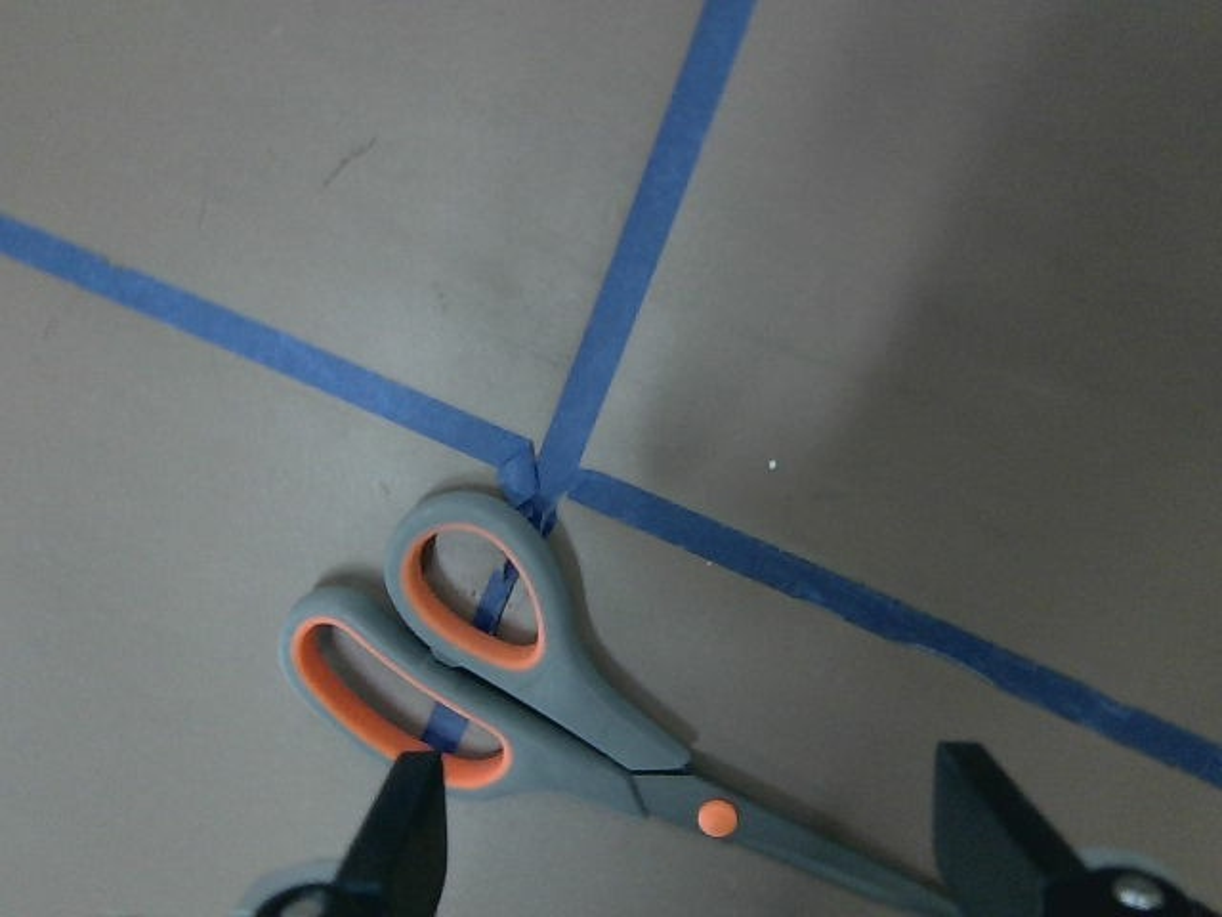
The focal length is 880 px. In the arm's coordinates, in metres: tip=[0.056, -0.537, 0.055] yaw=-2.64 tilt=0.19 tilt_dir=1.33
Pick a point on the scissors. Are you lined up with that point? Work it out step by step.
Scissors: pixel (566, 730)
Spot straight below the gripper: (698, 630)
Gap right in the image ≈ -0.035 m
Gap up in the image ≈ -0.030 m
Image right, in the arm's axes = (cos(yaw), sin(yaw)) = (cos(-2.64), sin(-2.64)) = (-0.877, -0.481)
Image up, in the arm's axes = (-sin(yaw), cos(yaw)) = (0.481, -0.877)
Move = gap right × image right + gap up × image up = -0.035 × (-0.877, -0.481) + (-0.030) × (0.481, -0.877) = (0.016, 0.043) m
Target = tip + move = (0.056, -0.537) + (0.016, 0.043) = (0.072, -0.494) m
Distance to move = √(0.016² + 0.043²) = 0.046 m
Lined up (within 0.02 m)? 0.046 ≥ 0.02, so no
